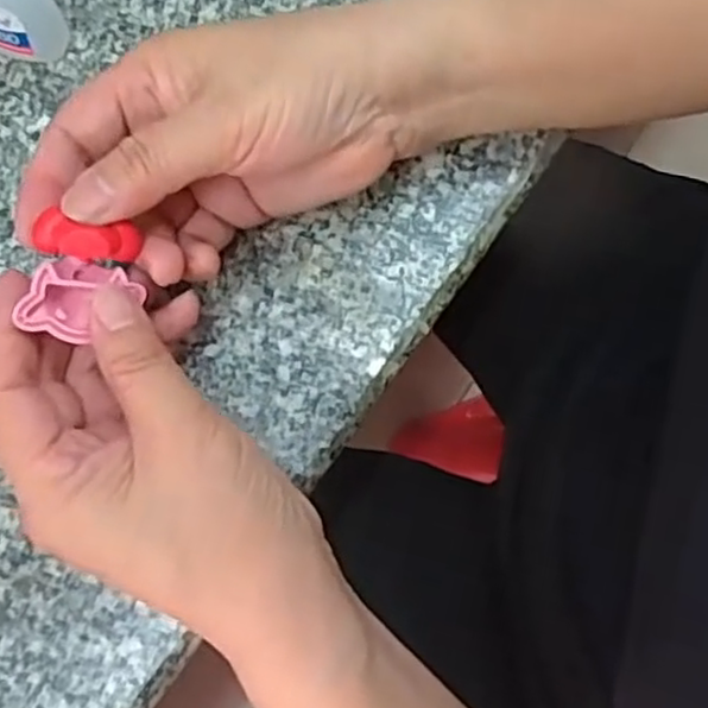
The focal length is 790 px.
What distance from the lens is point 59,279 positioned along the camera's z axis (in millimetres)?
242

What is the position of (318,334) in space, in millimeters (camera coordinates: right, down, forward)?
(-13, -8, 294)

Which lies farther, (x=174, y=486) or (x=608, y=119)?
(x=608, y=119)

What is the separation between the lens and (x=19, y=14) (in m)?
0.283

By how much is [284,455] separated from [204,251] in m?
0.079

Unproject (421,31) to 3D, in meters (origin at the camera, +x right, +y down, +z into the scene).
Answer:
(0.021, -0.103, 0.247)

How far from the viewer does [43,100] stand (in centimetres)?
30.8

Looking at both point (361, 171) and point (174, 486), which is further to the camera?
point (361, 171)

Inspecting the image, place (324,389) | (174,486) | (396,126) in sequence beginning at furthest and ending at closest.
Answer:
(324,389) > (396,126) > (174,486)

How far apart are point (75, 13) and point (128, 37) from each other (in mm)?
25

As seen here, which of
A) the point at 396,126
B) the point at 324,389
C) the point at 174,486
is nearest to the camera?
the point at 174,486

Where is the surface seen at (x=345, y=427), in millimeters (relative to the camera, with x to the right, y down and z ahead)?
(-3, 26, 288)

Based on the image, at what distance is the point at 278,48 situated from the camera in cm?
23.2

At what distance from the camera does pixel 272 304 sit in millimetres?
295

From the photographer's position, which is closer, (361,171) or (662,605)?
(662,605)

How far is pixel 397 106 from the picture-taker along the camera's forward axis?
25.4cm

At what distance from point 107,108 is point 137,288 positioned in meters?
0.058

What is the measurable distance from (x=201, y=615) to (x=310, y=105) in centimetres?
15.1

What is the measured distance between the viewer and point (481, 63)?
0.259m

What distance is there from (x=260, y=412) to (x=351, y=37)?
0.132m

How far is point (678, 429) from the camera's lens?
244mm

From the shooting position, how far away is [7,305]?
236 mm

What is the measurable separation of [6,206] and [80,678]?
0.173 metres
